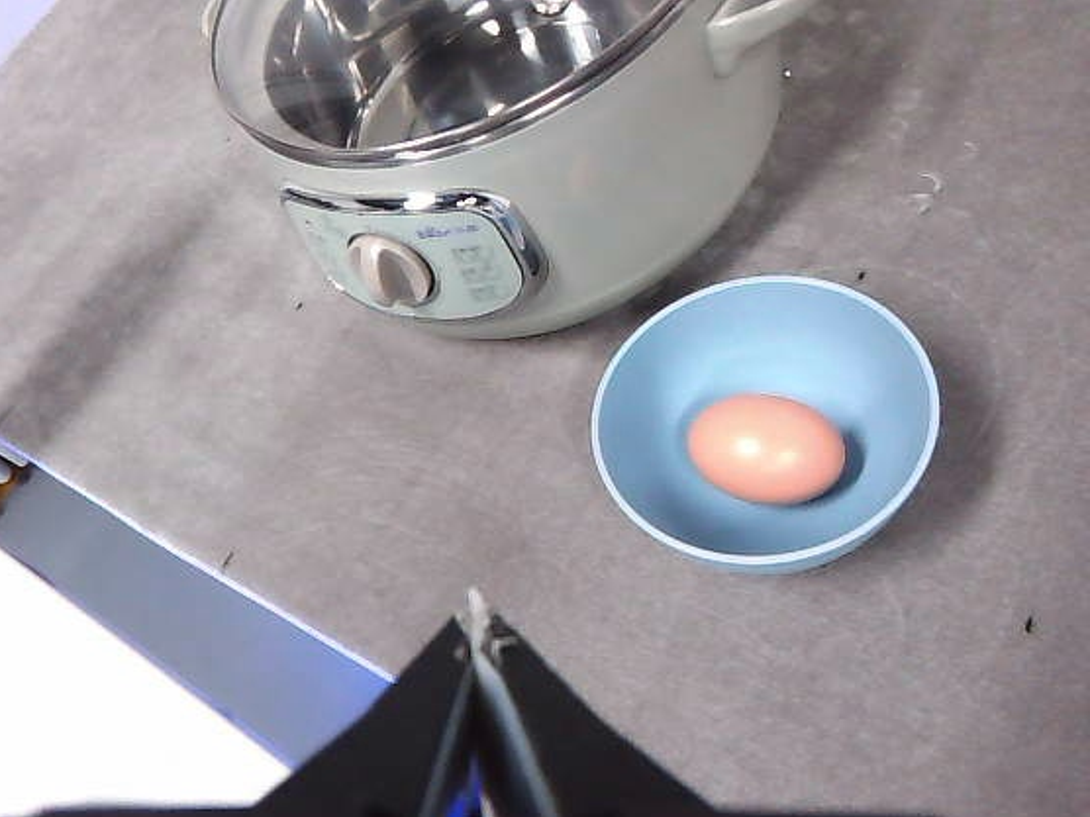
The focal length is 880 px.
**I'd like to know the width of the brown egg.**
5.8 cm.

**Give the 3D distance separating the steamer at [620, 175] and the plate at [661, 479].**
12.2 cm.

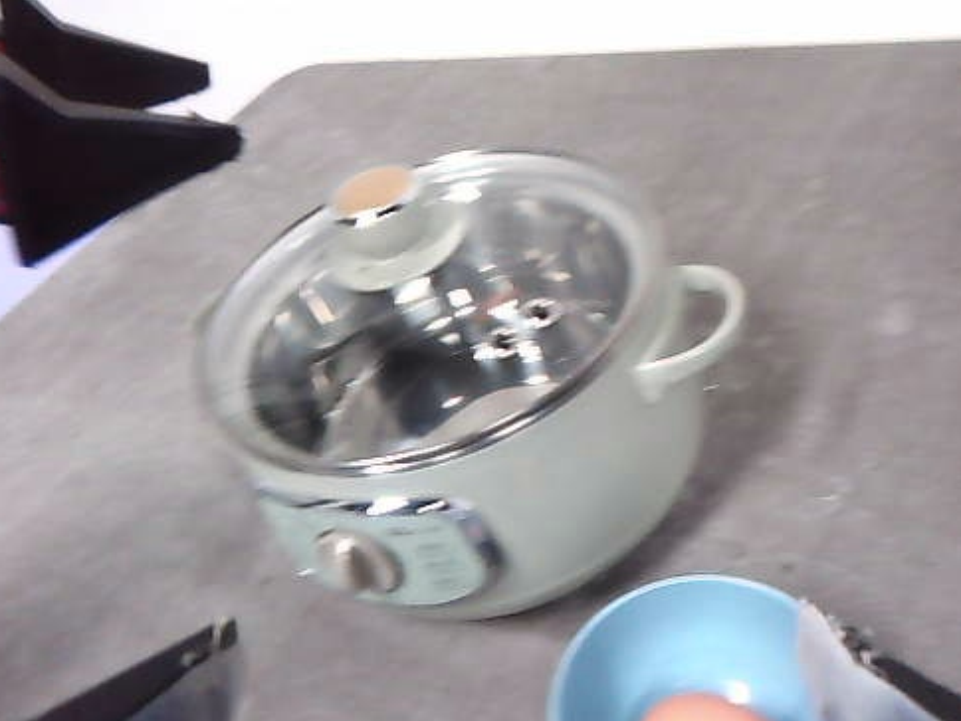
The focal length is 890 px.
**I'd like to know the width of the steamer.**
23.8 cm.

